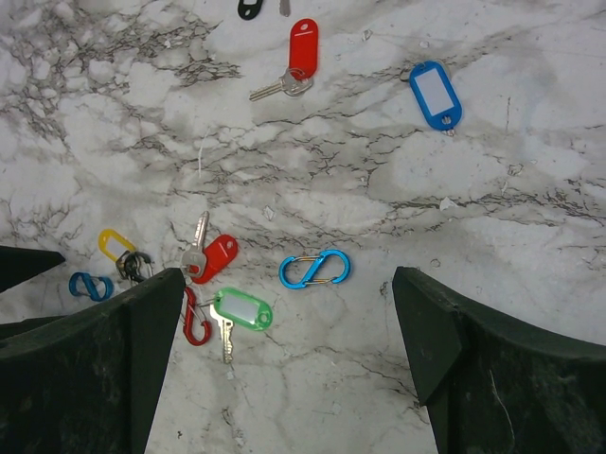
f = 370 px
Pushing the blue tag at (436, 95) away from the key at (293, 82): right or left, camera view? right
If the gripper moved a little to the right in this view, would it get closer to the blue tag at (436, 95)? yes
